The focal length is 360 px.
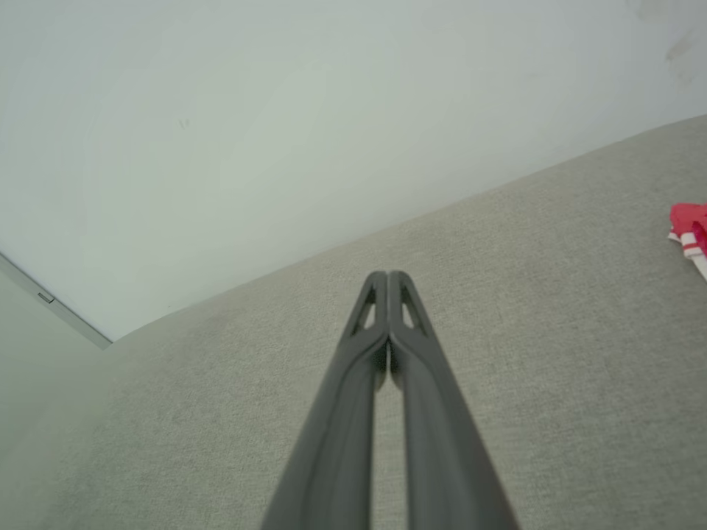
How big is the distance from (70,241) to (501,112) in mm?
951

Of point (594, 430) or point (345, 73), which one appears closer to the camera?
point (594, 430)

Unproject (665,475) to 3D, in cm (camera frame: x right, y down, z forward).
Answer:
(14.9, 10.1, 15.5)

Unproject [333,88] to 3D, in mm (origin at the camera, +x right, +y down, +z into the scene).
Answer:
(-32, -283, 576)

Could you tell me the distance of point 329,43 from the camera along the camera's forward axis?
54.2 cm

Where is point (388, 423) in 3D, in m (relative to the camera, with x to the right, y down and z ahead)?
(0.024, 0.108, 0.244)

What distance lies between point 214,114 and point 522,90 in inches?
20.04

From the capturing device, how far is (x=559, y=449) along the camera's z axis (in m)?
0.185

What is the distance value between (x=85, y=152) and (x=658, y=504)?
3.034 feet

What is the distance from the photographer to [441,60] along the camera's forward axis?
1.736ft

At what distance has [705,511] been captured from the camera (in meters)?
0.139

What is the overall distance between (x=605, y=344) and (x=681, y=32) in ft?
1.785

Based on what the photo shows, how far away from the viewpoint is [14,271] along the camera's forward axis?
3.091 ft

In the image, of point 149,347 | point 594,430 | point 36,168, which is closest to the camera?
point 594,430

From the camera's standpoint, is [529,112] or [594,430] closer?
[594,430]

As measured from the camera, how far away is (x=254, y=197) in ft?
2.336

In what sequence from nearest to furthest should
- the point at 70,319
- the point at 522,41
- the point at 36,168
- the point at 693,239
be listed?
the point at 693,239
the point at 522,41
the point at 36,168
the point at 70,319

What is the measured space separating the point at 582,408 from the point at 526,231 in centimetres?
18.5

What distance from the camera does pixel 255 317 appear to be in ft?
1.545

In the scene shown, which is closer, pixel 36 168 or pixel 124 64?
pixel 124 64

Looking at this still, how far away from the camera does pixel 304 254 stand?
773 millimetres

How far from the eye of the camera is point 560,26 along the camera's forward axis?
47.7 centimetres

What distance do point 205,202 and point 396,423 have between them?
63.2 centimetres
